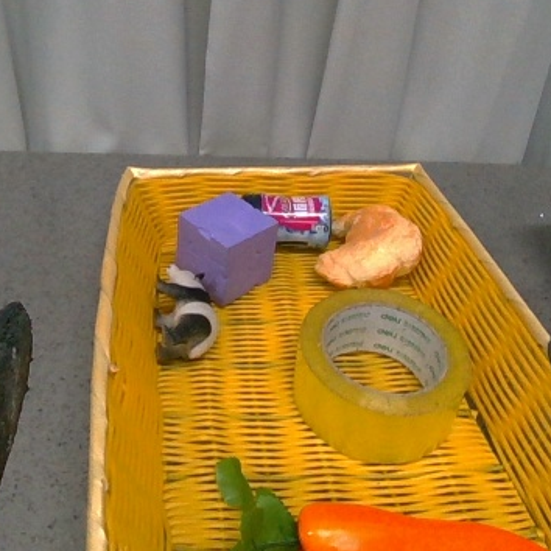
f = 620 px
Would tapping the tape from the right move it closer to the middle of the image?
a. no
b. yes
b
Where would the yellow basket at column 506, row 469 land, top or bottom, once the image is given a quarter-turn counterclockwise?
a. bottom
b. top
b
